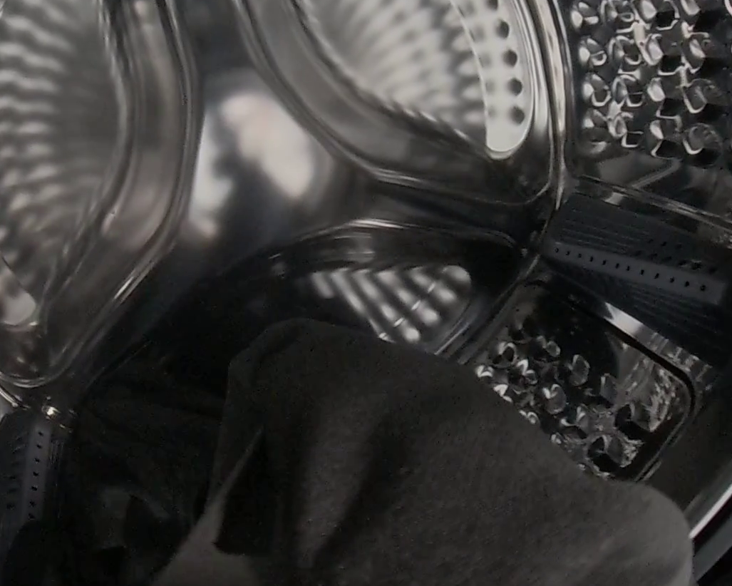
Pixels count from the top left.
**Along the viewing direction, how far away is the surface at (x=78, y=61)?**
0.120 metres

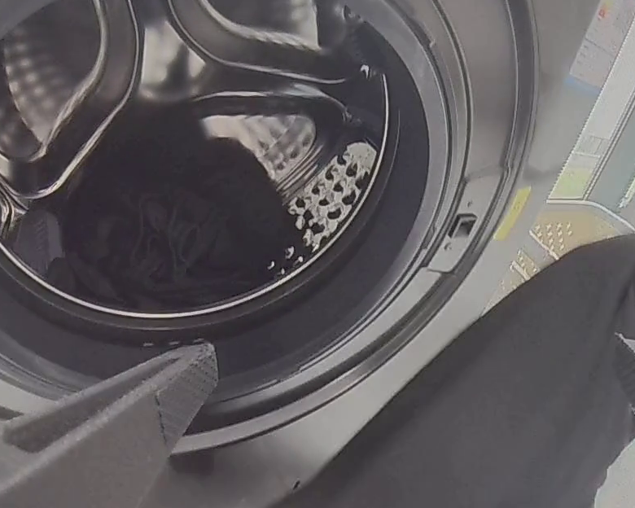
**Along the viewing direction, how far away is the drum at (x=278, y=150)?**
0.557 metres

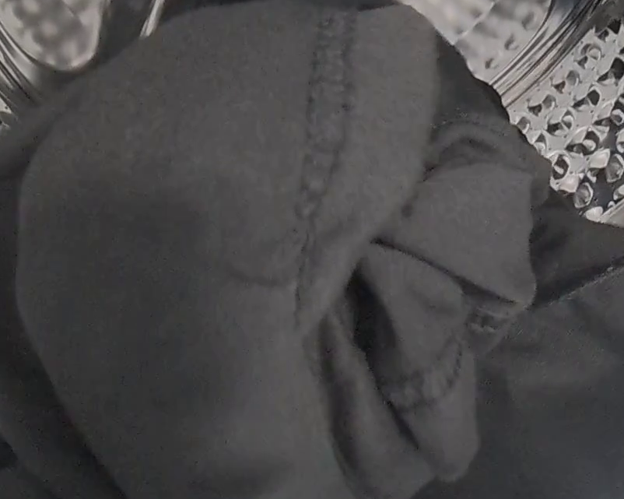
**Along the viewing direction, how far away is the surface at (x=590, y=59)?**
0.228 metres

